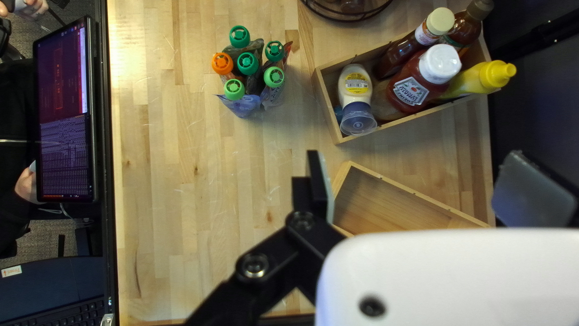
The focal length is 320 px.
With the light green cap near [234, 87] as the goal, is the required motion of the ketchup bottle near [419, 84] to the left or to the right in the image? Answer: Left
As the image shows it, is the shallow wooden box near [326, 71] left or right of the light green cap near [234, 87]? Answer: Right
Would you say the ketchup bottle near [419, 84] is narrower than 3 cm? (Y/N) Answer: N
